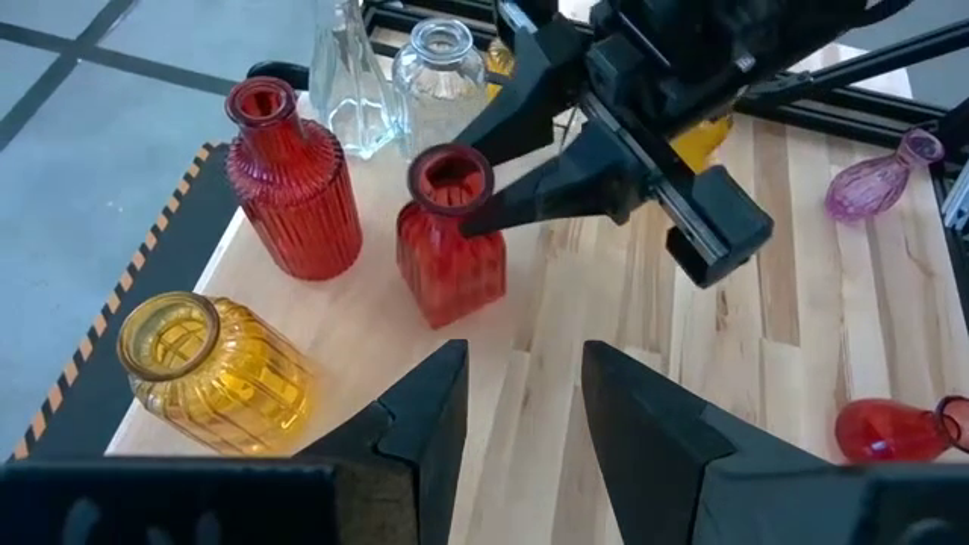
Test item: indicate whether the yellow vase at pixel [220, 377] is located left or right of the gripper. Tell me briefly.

It's left for the yellow vase at pixel [220, 377].

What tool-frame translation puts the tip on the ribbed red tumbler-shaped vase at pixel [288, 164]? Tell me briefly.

The fingertips need to go 105 mm to the left, 27 mm up and 140 mm forward.

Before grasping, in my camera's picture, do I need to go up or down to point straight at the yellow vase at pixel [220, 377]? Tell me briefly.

Direction: down.

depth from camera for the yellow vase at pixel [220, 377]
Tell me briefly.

Looks like 196 mm.

